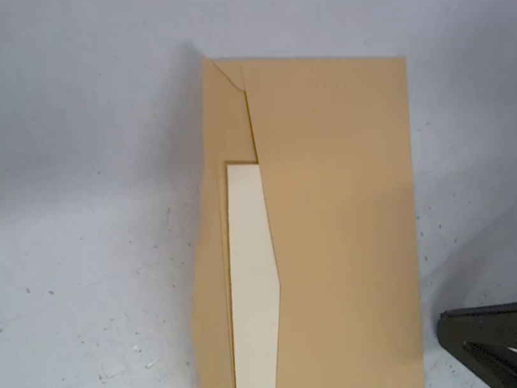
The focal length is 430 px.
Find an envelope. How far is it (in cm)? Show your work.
Pixel: (313, 119)
Edge pixels: (194, 295), (418, 283)
Size in pixels = √((418 − 194)² + (295 − 283)²) = 224 px
Real size ≈ 12.2 cm
Distance from the camera = focal length × real size ÷ size in pixels = 430 × 12.2 ÷ 224 = 23.4 cm
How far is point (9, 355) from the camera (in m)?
0.19
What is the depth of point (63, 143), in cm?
19.4
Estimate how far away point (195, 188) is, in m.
0.21
